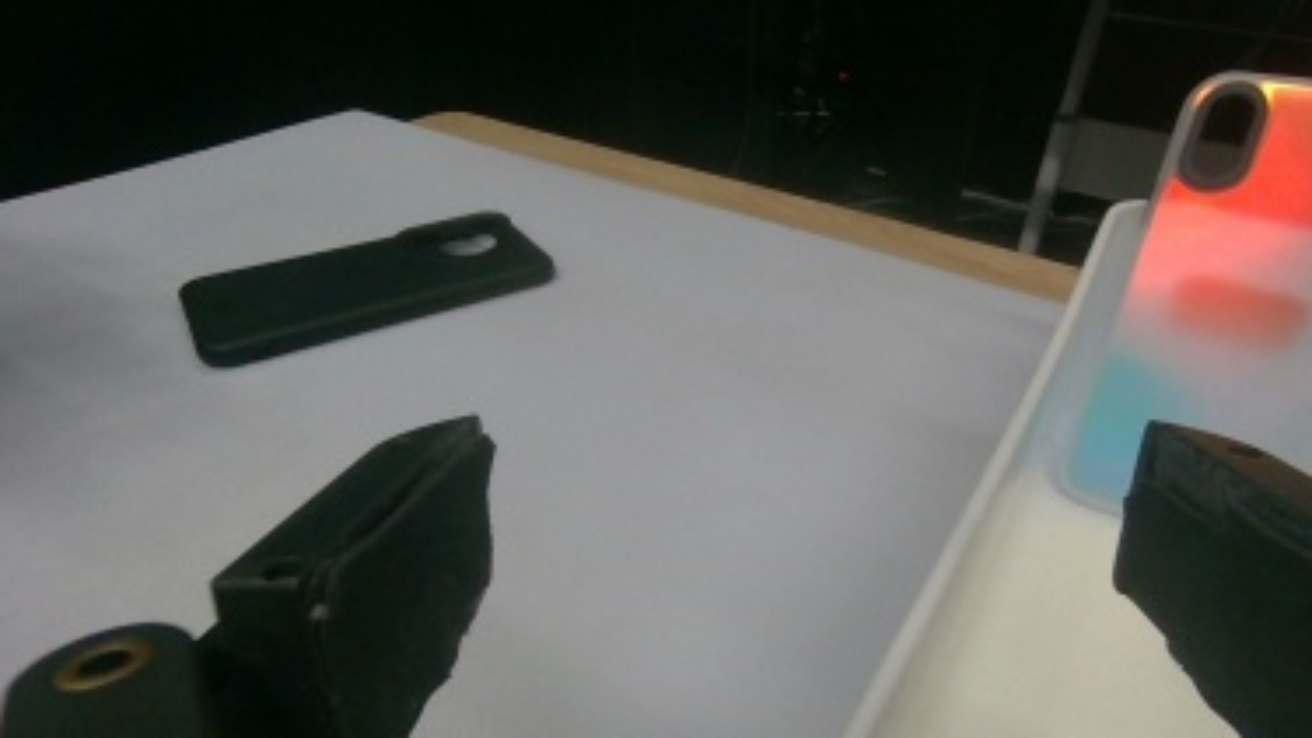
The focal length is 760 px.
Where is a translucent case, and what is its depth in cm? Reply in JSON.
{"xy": [1271, 264], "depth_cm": 24.0}
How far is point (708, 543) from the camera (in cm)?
25.5
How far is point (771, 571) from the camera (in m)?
0.25
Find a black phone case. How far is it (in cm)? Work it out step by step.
Location: (362, 285)
Endpoints: (191, 329), (534, 243)
Size in the image = sqrt((534 - 191)**2 + (329 - 243)**2) = 354 px
Real size ~ 16.0 cm
Distance = focal length * real size / size in the image = 760 * 16.0 / 354 = 34.4 cm
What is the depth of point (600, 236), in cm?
44.3
